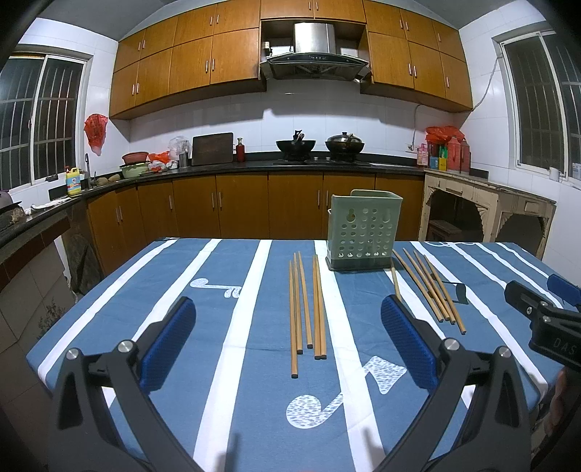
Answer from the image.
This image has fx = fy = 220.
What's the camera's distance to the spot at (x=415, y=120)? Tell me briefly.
1.78 metres.
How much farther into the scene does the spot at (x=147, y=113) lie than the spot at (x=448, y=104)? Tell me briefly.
The spot at (x=147, y=113) is farther by 0.33 metres.
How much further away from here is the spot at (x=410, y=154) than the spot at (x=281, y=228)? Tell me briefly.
Looks like 0.27 metres.
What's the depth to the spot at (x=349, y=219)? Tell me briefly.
It's about 0.38 metres away.
